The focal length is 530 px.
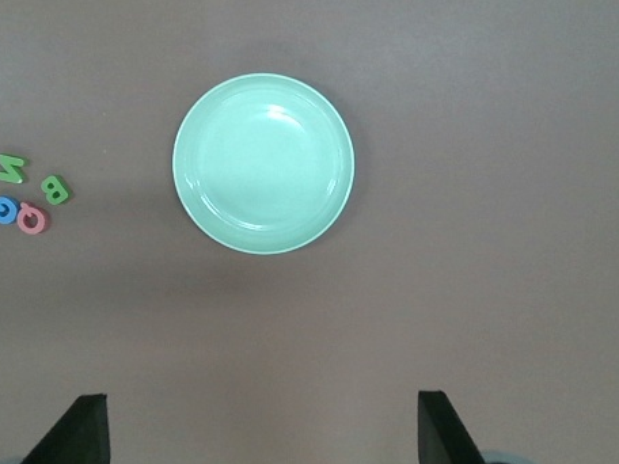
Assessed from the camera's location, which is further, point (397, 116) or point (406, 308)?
point (406, 308)

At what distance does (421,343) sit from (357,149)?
0.813 ft

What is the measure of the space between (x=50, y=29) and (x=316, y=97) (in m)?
0.303

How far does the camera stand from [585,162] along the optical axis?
1.951 ft

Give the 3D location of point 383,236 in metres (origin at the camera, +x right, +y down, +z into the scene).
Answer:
(0.086, 0.005, 0.614)

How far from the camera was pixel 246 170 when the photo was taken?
59.3 centimetres

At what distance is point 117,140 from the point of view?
587 millimetres

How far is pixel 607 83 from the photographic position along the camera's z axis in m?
0.575

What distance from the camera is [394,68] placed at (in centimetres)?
57.1

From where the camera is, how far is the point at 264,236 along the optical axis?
0.599 meters

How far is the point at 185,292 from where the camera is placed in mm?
628

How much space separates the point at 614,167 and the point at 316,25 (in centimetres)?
37.1

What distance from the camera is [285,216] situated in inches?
23.74

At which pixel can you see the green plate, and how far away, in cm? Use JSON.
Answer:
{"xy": [264, 163], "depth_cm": 59.1}

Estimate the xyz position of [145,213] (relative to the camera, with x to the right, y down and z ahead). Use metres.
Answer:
(-0.190, -0.022, 0.606)

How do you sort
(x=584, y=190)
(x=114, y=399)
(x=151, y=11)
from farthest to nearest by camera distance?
1. (x=114, y=399)
2. (x=584, y=190)
3. (x=151, y=11)

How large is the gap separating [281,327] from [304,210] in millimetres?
147

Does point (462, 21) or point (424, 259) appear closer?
point (462, 21)
